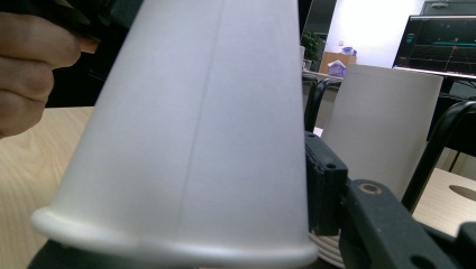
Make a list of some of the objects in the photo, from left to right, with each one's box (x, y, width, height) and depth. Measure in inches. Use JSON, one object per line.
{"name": "black chair", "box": [302, 75, 39, 57], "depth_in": 6.5}
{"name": "cardboard box", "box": [319, 52, 38, 22], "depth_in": 92.1}
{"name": "black computer monitor", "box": [393, 16, 83, 64], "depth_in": 74.4}
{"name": "black chair", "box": [402, 94, 74, 118], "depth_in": 4.8}

